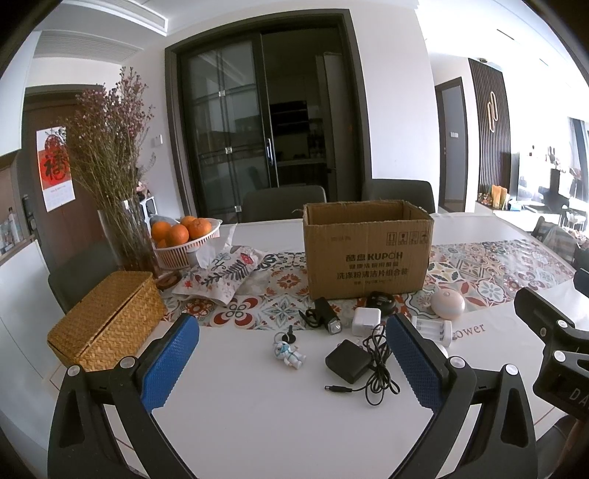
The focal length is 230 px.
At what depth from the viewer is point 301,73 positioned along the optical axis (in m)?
1.56

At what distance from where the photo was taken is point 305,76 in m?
1.56

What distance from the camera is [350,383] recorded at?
0.25 m

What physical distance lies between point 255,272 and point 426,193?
0.90 metres

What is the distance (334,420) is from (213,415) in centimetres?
15.6

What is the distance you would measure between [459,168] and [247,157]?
350.1cm

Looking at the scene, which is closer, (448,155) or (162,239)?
(162,239)

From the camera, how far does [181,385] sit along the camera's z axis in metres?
0.26

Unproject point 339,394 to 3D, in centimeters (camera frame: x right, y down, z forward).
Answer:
(5.9, 19.7, 23.7)

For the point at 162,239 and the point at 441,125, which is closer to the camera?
the point at 162,239

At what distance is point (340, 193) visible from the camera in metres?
1.89

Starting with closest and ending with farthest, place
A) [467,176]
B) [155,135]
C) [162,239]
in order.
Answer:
[162,239]
[155,135]
[467,176]

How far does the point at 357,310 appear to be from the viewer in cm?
34.7

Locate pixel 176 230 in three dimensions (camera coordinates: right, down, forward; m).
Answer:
(-0.327, -0.029, 0.572)

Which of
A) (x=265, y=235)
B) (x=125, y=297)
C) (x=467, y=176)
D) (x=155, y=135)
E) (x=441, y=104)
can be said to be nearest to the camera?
(x=125, y=297)

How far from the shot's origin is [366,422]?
19.2 cm

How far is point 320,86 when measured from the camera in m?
1.55

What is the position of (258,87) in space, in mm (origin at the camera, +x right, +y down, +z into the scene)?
(-276, -1188, 1469)

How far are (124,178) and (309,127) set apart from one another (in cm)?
167.4

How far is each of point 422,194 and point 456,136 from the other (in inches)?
127.66

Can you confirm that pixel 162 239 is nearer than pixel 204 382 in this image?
No

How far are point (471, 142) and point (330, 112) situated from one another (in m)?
2.11

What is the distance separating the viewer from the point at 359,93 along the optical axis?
4.406 ft
